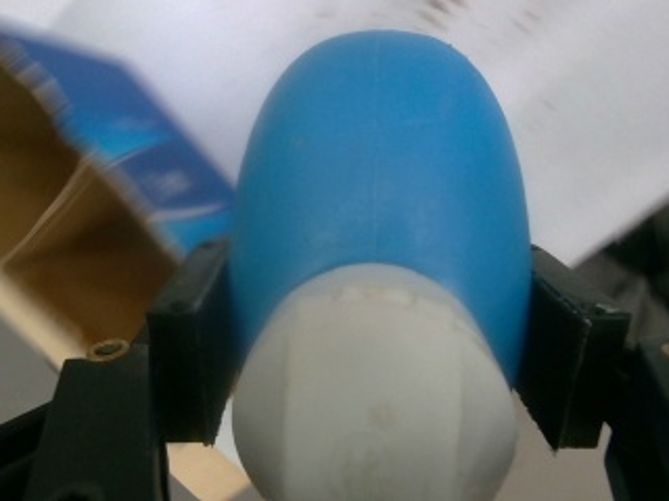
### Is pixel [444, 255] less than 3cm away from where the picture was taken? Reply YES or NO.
NO.

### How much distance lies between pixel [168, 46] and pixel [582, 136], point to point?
About 34.5cm.

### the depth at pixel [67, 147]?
About 36.9cm.

